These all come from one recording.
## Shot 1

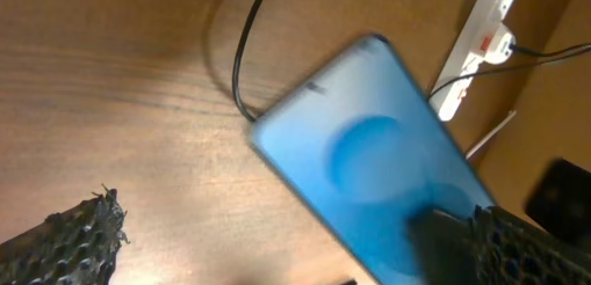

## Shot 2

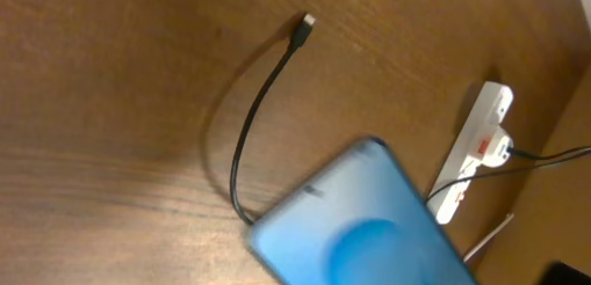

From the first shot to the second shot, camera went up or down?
Up.
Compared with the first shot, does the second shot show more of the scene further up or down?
Up.
